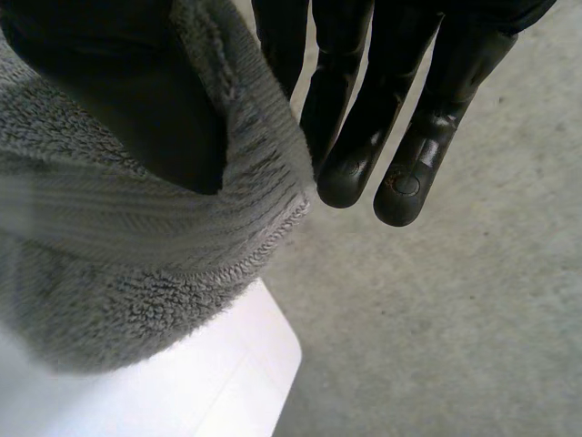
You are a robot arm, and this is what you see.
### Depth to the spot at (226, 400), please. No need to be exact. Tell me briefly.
The estimated depth of the spot at (226, 400) from the camera is 55 cm.

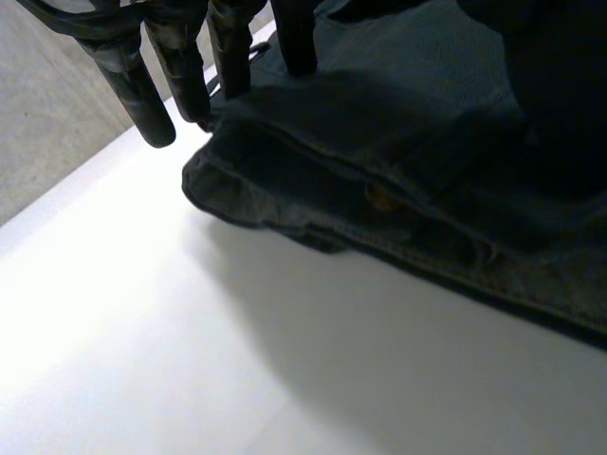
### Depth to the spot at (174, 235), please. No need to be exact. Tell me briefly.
The estimated depth of the spot at (174, 235) from the camera is 22 cm.

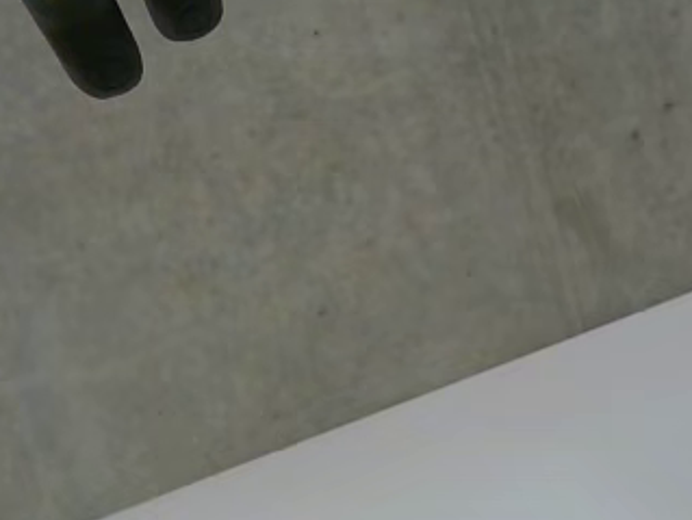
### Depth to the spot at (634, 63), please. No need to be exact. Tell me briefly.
The estimated depth of the spot at (634, 63) from the camera is 72 cm.

